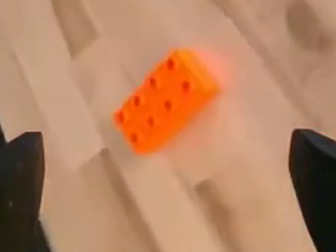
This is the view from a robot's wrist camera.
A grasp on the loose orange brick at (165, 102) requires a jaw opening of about 3.9 centimetres.
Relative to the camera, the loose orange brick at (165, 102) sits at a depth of 27.7 centimetres.
